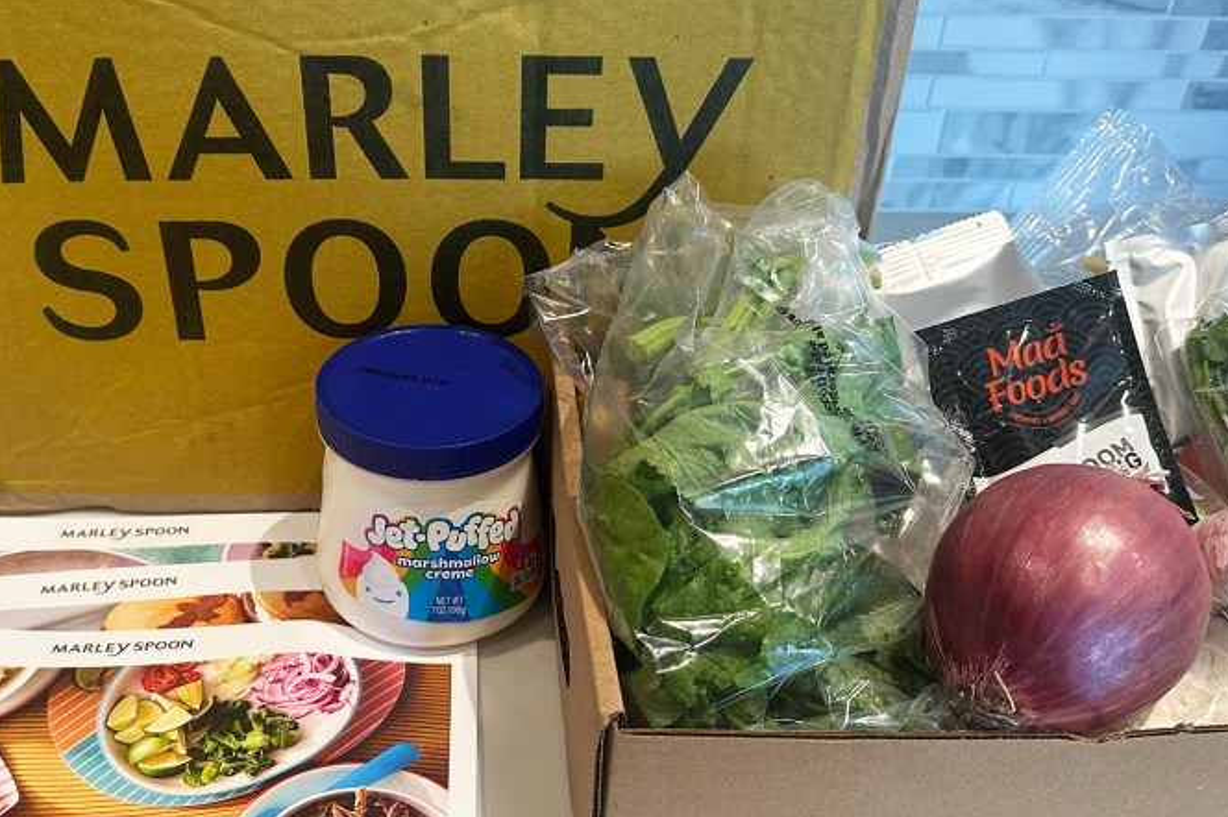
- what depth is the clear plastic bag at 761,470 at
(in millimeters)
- Approximately 519 mm.
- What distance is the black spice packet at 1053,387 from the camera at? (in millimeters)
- Approximately 578 mm.
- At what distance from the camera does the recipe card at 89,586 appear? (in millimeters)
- Approximately 644 mm.
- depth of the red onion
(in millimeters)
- Approximately 484 mm.
